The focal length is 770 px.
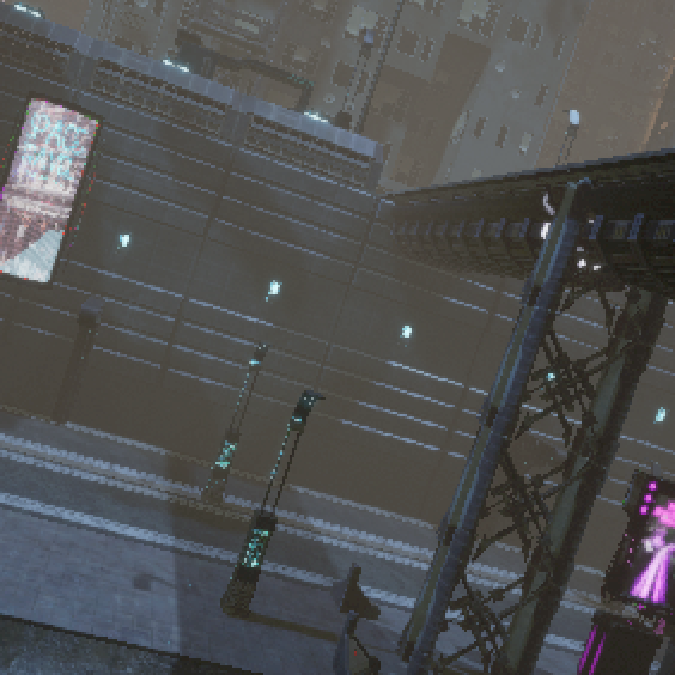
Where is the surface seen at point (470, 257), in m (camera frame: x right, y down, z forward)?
(3.87, -2.43, 23.38)

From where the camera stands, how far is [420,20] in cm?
4383

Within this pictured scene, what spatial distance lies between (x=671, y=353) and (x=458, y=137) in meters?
19.1

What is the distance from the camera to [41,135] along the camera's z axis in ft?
87.9

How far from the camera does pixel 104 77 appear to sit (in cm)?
2757

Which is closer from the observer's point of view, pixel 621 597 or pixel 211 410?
pixel 621 597

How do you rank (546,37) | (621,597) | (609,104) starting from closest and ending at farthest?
(621,597)
(546,37)
(609,104)

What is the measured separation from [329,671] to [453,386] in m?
16.5

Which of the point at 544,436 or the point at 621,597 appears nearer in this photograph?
the point at 621,597

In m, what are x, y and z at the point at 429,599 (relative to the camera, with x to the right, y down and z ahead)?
(2.11, 6.26, 18.78)

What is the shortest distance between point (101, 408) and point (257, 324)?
6.81 m

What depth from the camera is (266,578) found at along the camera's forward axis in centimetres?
2088

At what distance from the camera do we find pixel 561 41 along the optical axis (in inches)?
1818

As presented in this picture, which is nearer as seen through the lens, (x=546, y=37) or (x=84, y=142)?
(x=84, y=142)

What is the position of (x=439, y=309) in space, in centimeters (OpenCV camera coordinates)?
(394, -114, 3132)

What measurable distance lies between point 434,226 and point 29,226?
48.0 feet

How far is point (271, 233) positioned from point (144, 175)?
523 centimetres

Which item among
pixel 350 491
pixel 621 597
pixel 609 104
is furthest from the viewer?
pixel 609 104

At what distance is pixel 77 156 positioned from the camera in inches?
1070

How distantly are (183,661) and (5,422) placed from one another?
1385 cm

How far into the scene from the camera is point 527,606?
19.4 m

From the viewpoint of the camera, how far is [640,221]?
1503cm

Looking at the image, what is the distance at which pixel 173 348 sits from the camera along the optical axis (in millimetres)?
28992
